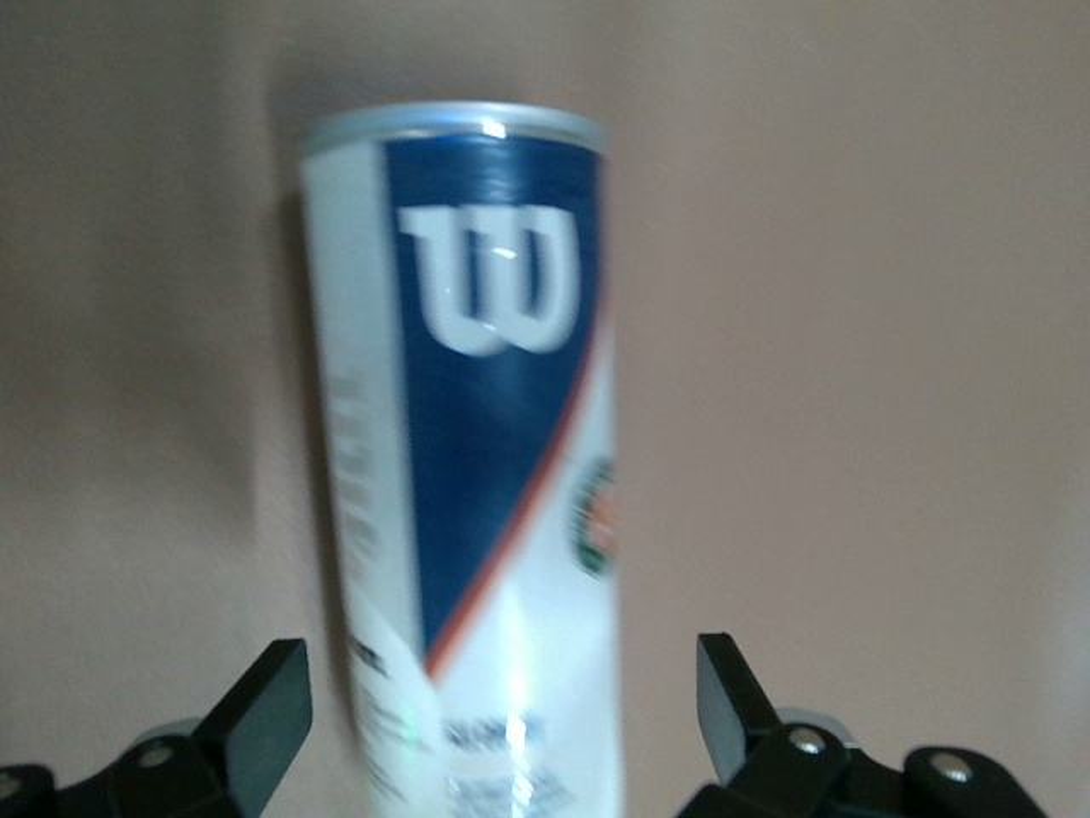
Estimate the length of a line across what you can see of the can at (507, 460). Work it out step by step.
Real size ~ 7.2 cm
Edges: (328, 468), (612, 456)
Size in pixels = sqrt((612 - 328)**2 + (468 - 456)**2) = 284 px
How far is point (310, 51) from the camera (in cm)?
18.7
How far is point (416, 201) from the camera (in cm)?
14.0
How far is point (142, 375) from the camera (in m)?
0.180
